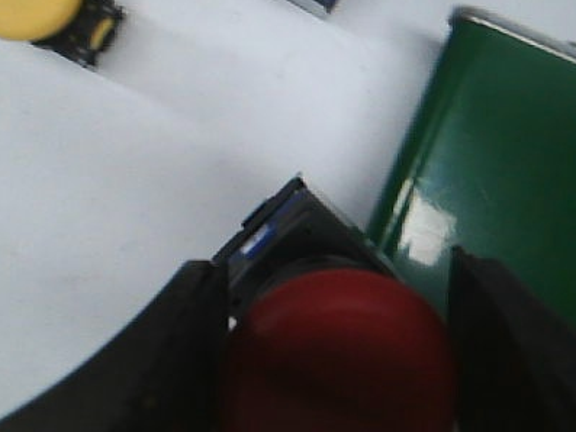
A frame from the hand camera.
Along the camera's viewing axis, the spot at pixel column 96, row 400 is 3.1 inches out.
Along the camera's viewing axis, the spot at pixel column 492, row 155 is 9.5 inches out.
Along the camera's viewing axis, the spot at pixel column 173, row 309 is 4.1 inches out.
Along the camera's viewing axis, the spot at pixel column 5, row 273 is 12.3 inches out.
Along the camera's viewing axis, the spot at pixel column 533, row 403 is 3.4 inches out.
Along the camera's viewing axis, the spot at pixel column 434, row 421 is 4.3 inches out.
